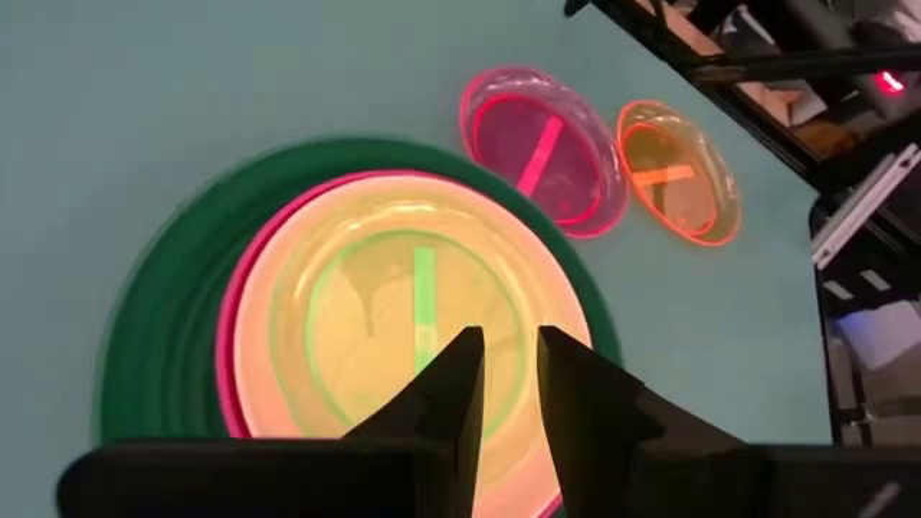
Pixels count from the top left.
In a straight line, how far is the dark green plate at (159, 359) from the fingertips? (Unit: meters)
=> 0.143 m
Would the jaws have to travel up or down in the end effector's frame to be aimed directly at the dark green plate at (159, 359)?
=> down
